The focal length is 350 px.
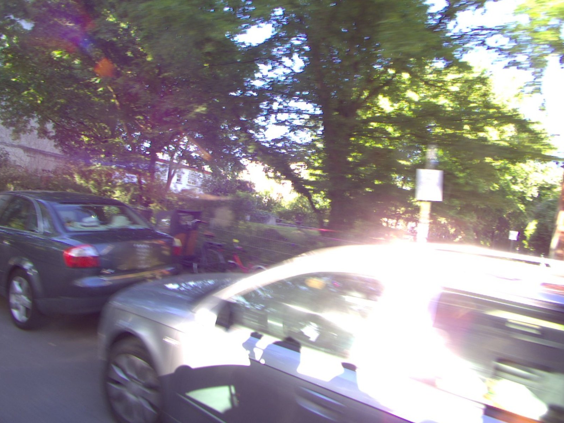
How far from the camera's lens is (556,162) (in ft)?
18.5

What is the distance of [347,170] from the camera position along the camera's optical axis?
7737 millimetres

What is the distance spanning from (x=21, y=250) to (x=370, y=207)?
659cm

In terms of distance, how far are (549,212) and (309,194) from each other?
16.7 m

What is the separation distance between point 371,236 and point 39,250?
4771mm

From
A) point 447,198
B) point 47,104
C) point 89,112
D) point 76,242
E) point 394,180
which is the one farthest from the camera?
point 47,104

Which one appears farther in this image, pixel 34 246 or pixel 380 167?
pixel 380 167

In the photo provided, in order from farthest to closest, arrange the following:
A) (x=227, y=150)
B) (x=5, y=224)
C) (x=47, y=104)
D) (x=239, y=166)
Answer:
(x=47, y=104) → (x=239, y=166) → (x=227, y=150) → (x=5, y=224)

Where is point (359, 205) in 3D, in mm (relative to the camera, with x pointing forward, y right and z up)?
(8680, 1899, 138)

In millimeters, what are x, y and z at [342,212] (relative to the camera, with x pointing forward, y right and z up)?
(8160, 1391, -13)

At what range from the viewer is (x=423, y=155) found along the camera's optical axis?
7977 mm

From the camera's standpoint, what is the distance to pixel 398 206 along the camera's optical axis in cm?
935

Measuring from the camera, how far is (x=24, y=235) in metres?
3.81

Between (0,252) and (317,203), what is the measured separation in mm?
6948

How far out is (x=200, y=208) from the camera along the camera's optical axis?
1054 centimetres

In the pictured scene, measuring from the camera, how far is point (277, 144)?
34.1 feet

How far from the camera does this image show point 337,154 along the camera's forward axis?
763 cm

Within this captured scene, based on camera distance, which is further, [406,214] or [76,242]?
[406,214]

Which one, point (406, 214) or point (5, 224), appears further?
point (406, 214)

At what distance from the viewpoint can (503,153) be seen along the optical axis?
19.8 feet

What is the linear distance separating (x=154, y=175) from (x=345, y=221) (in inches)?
335

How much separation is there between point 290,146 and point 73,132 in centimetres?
1518

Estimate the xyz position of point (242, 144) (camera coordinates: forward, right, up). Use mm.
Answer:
(9926, -1129, 1832)
